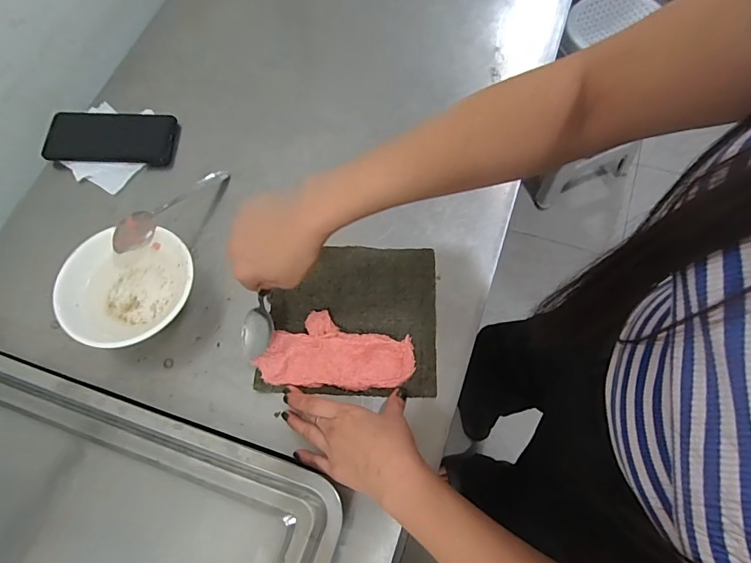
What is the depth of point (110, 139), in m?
0.573
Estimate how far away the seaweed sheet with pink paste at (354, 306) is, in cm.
48.1
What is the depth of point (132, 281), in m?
0.456
